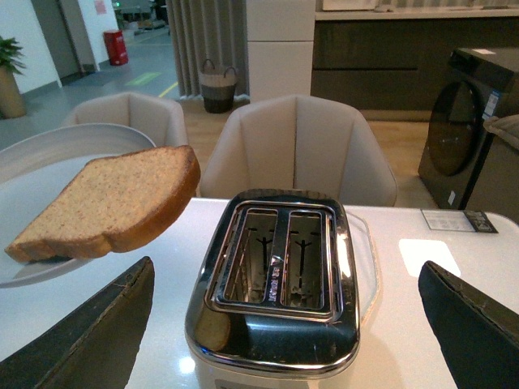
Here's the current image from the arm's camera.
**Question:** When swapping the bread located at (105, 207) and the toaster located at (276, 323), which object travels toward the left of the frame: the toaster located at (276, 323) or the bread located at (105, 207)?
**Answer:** The toaster

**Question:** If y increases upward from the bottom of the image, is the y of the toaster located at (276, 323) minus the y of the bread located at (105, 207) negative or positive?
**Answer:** Negative

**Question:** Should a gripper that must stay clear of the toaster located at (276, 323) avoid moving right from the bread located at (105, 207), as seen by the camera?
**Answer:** Yes

